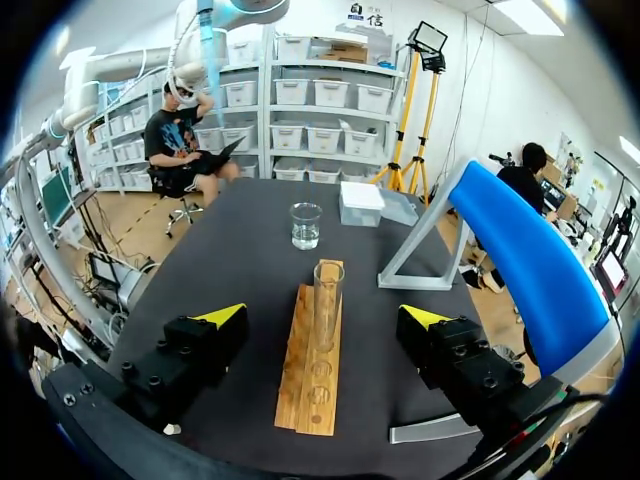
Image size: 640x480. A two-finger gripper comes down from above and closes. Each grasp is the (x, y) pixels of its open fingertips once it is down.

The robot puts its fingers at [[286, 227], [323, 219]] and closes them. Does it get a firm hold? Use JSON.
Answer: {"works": true}

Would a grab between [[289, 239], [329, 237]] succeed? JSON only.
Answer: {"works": false, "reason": "misses"}

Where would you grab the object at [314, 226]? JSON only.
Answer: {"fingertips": [[285, 222], [325, 223]]}

